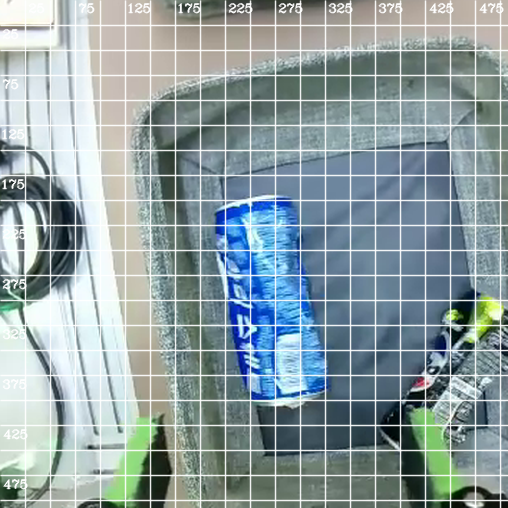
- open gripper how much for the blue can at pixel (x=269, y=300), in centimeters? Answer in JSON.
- {"estimate_cm": 5.3}
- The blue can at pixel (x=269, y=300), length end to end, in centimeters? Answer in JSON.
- {"estimate_cm": 13.2}
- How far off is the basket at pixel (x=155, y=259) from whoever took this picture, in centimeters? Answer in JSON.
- {"estimate_cm": 28.8}
